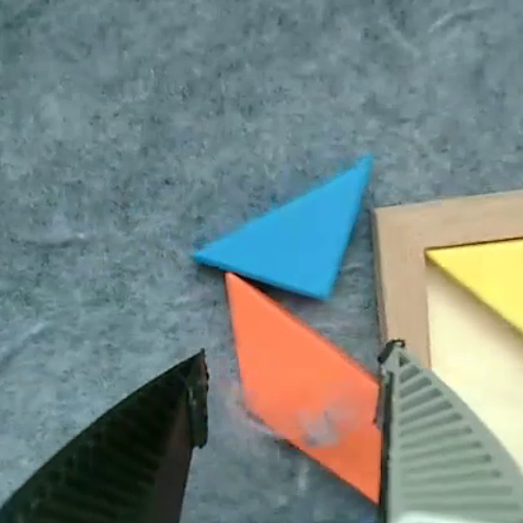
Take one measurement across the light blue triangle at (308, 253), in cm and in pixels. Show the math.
Actual size ≈ 2.3 cm
Endpoints: (282, 204), (330, 292)
Size in pixels = √((330 - 282)² + (292 - 204)²) = 100 px
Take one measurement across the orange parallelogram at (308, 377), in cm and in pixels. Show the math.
Actual size ≈ 2.6 cm
Endpoints: (270, 429), (333, 346)
Size in pixels = √((333 - 270)² + (429 - 346)²) = 104 px
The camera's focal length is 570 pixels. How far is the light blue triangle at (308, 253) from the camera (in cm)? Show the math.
Distance = focal length · actual size / size in pixels = 570 · 2.3 / 100 = 13.1 cm
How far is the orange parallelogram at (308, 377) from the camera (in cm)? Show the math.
Distance = focal length · actual size / size in pixels = 570 · 2.6 / 104 = 14.2 cm
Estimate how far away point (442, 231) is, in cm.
12.9
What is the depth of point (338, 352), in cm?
14.0
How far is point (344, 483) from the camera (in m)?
0.155
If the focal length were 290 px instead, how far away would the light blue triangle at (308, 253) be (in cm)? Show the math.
Distance = focal length · actual size / size in pixels = 290 · 2.3 / 100 = 6.7 cm
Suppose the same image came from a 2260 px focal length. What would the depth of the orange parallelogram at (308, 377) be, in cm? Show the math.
Distance = focal length · actual size / size in pixels = 2260 · 2.6 / 104 = 56.5 cm
